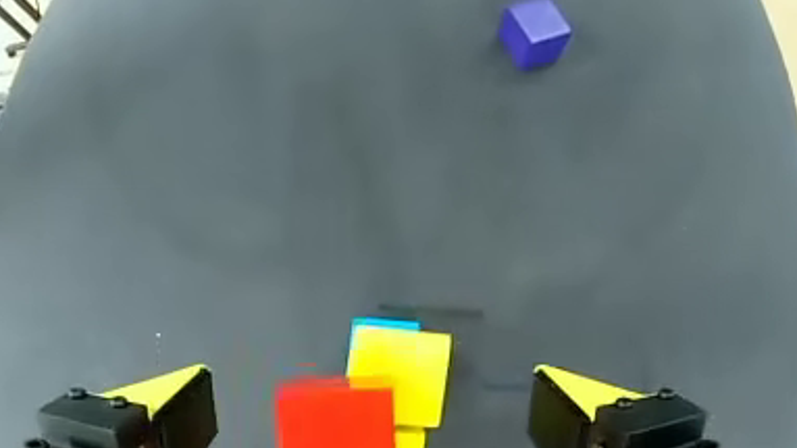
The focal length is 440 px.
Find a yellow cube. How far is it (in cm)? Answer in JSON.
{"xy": [404, 359], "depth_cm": 12.7}
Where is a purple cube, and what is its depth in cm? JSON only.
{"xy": [533, 30], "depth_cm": 22.6}
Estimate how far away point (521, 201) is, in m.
0.233
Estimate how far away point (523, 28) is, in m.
0.226
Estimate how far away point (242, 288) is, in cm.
22.6
